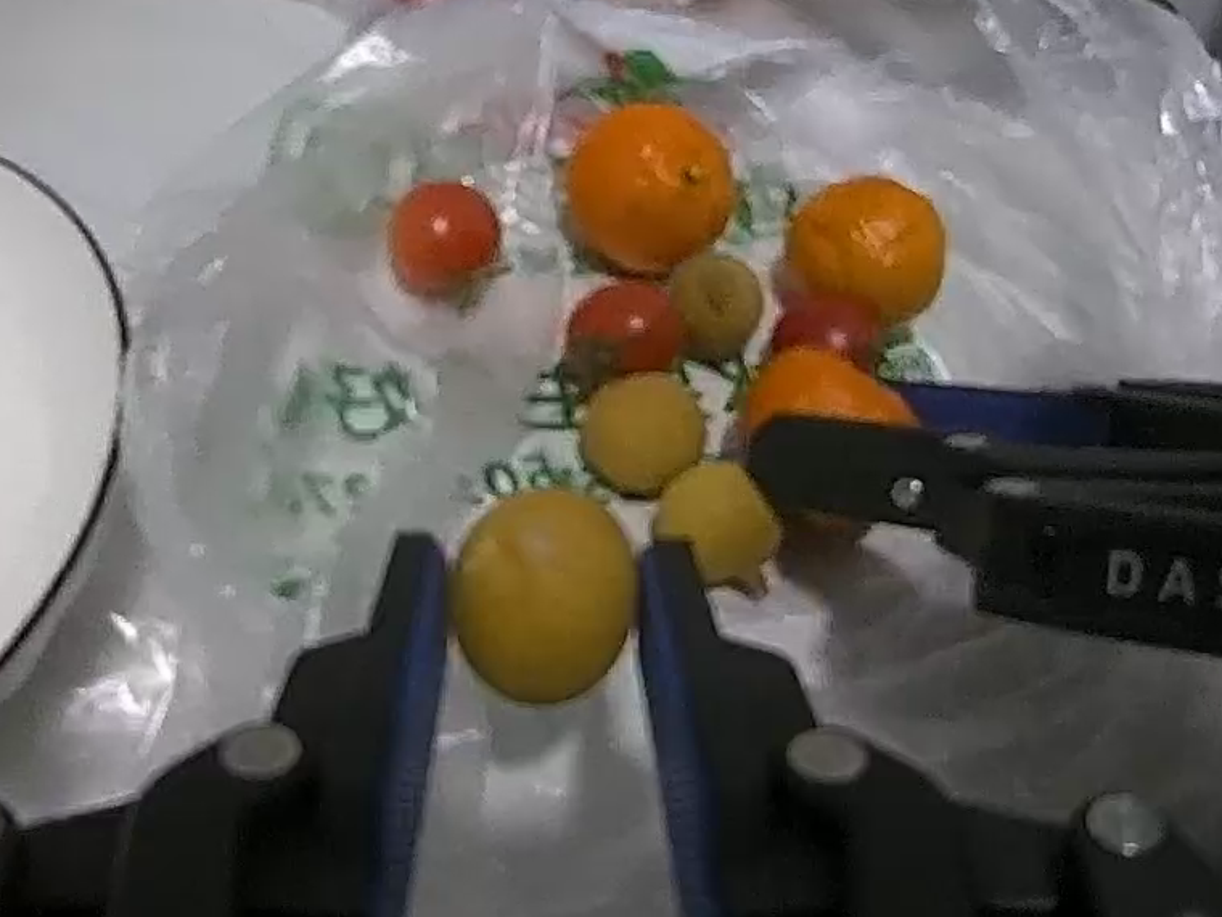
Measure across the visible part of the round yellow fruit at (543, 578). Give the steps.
True size ≈ 2.6 cm
Opposite edges: (543, 489), (543, 703)
Size in the image = 703 - 489 = 214 px
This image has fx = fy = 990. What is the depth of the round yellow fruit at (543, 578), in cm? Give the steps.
Depth = focal length * true size / size in the image = 990 * 2.6 / 214 = 12.0 cm
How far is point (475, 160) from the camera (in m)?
0.270
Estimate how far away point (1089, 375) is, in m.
0.267
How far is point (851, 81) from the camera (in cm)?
27.9
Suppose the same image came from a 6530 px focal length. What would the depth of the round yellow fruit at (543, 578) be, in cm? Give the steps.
Depth = focal length * true size / size in the image = 6530 * 2.6 / 214 = 79.3 cm
